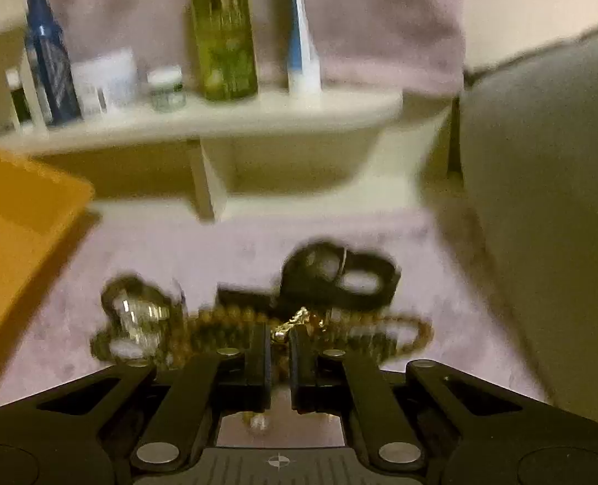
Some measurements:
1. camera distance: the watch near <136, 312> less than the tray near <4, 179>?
yes
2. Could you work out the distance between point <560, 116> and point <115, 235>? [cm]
36.6 cm
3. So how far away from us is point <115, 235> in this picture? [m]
0.359 m
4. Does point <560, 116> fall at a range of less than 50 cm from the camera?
yes
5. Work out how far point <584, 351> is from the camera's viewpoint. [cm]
16.9 cm
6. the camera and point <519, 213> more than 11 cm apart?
yes
